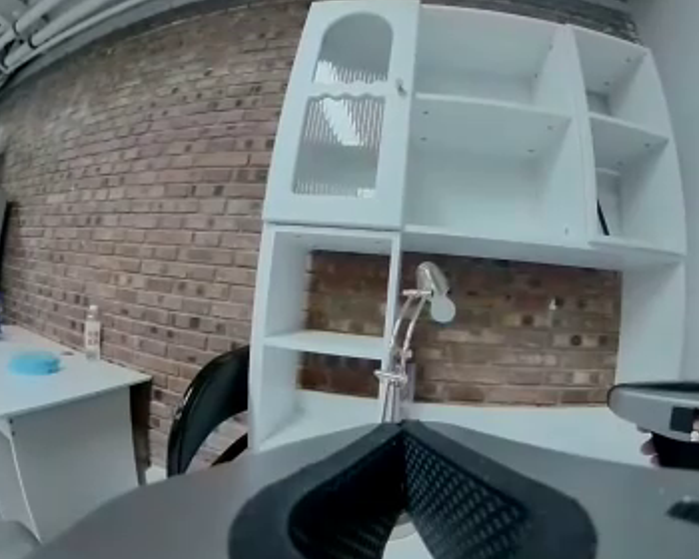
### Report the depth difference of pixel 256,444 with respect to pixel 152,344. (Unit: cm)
-40.8 centimetres

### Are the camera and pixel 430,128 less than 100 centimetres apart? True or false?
true

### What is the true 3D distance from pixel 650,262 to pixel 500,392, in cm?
55.5 centimetres

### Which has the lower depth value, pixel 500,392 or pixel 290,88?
pixel 290,88

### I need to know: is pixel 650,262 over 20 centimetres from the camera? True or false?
true

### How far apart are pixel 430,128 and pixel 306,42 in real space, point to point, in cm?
39.2 centimetres

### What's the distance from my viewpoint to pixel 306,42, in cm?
64.7 centimetres

